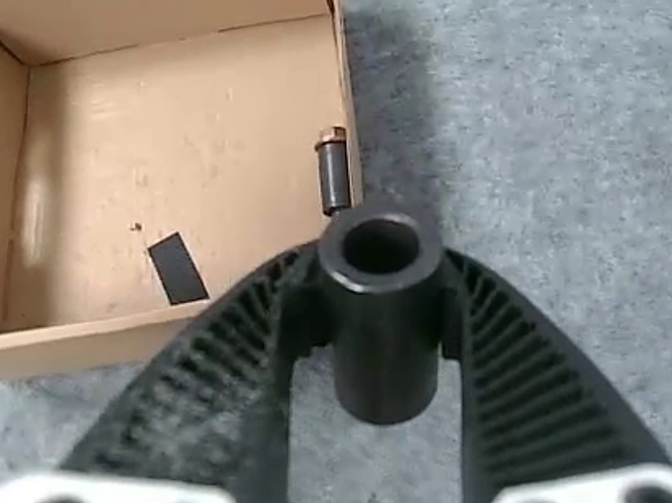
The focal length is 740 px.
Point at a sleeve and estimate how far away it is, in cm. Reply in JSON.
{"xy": [384, 349], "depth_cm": 12.4}
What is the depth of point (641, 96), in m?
0.377
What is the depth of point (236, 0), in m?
0.394
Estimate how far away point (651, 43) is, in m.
0.389
